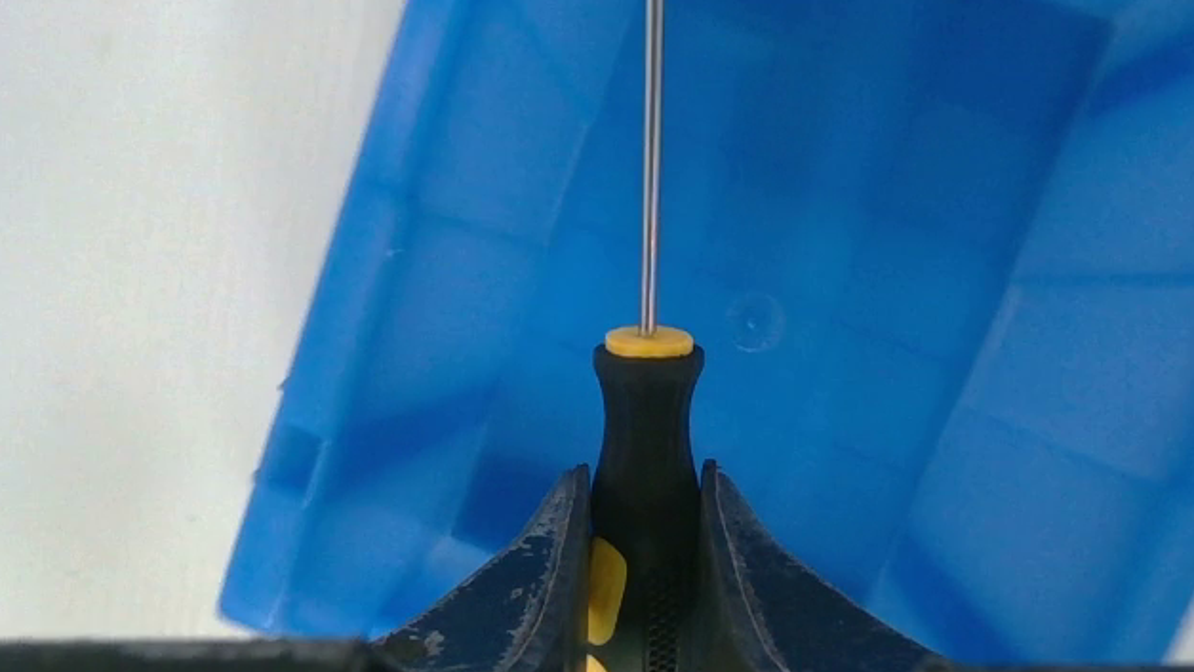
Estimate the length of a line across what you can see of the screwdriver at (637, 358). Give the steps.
Physical size ≈ 1.7 cm
Edge pixels: (595, 358), (702, 359)
Apparent size = √((702 - 595)² + (359 - 358)²) = 107 px
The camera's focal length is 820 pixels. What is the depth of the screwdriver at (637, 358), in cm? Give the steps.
Distance from the camera = focal length × physical size / apparent size = 820 × 1.7 / 107 = 13.0 cm
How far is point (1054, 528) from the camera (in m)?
0.164
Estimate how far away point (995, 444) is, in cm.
20.4
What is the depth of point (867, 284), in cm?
23.4
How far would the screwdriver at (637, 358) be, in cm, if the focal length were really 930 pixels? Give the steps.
Distance from the camera = focal length × physical size / apparent size = 930 × 1.7 / 107 = 14.8 cm
